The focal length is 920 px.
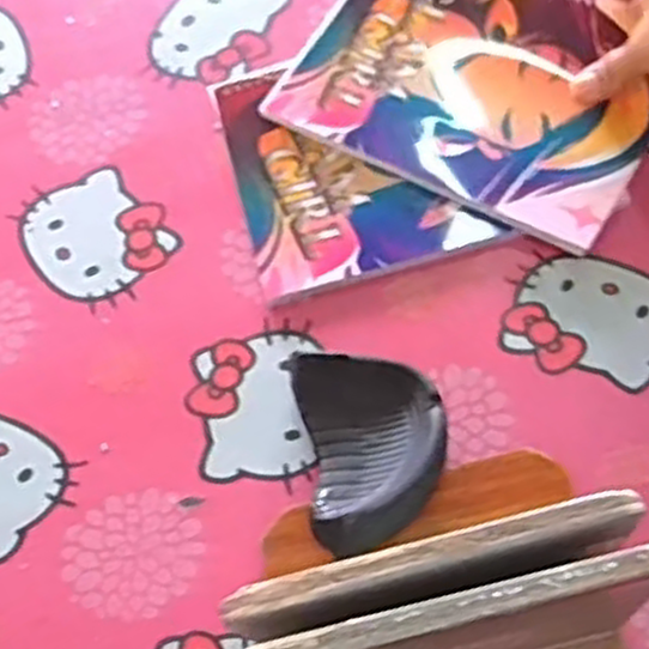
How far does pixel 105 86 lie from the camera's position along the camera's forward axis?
1.897 ft

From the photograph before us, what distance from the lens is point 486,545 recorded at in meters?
0.301

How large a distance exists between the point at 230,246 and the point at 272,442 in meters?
0.117

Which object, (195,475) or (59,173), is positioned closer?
(195,475)

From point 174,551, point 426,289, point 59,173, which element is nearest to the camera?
point 174,551

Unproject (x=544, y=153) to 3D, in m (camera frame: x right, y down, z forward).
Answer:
(0.117, -0.090, 0.498)

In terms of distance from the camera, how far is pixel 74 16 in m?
0.609

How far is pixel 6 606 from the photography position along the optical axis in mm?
436

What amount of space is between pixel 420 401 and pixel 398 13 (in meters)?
0.245

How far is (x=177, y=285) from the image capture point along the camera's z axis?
0.506 meters

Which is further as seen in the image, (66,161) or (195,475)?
(66,161)

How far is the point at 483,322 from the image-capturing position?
46.9 cm

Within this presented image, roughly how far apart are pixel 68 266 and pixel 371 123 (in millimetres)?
182

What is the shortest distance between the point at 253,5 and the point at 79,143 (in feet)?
0.445

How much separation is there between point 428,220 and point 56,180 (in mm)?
213

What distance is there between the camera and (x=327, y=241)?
498 millimetres

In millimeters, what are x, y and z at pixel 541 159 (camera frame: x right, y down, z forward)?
(116, -86, 497)

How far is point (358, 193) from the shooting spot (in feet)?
1.675

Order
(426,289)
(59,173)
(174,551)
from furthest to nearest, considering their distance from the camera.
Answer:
(59,173), (426,289), (174,551)

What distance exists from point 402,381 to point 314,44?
21.9 cm

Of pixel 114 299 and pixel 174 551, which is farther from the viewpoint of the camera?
pixel 114 299

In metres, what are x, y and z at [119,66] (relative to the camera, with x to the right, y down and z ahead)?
(-0.120, -0.150, 0.585)

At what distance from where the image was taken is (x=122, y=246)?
0.523m
